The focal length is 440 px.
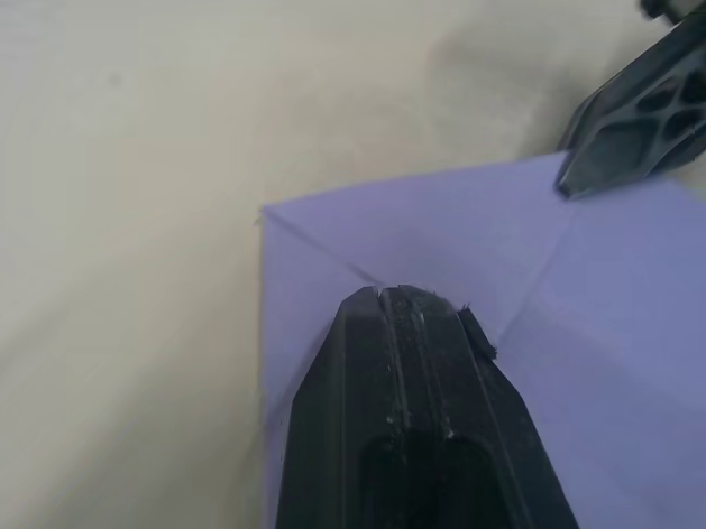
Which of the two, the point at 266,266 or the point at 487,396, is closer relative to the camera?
the point at 487,396

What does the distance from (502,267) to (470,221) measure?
14 mm

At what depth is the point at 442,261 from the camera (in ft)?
0.333

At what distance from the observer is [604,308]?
10.0 centimetres

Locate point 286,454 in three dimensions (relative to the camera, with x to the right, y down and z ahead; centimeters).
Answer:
(-0.9, 2.7, 6.2)

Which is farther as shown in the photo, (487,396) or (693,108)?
(693,108)

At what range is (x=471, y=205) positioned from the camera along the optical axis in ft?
0.363

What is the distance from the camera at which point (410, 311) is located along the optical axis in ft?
0.237

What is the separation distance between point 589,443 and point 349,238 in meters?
0.065

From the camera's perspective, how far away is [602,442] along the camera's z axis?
86mm

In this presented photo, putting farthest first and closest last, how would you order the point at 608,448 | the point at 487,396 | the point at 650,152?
the point at 650,152 → the point at 608,448 → the point at 487,396

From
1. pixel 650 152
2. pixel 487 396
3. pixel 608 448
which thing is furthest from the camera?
pixel 650 152

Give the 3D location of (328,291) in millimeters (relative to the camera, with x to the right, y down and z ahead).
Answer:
(-5, 6, 93)

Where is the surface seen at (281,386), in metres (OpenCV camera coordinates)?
(-0.014, 0.024, 0.086)

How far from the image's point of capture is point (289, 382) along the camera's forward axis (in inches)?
3.33

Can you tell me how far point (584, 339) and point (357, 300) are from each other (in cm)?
5.3

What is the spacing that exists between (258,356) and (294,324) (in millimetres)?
14

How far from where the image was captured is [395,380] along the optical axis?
0.060 metres

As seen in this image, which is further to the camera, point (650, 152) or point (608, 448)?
point (650, 152)

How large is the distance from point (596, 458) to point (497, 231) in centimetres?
5.2

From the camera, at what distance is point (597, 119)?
115 mm

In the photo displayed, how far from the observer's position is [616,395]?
0.091 meters

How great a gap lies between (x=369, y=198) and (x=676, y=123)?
0.275 ft
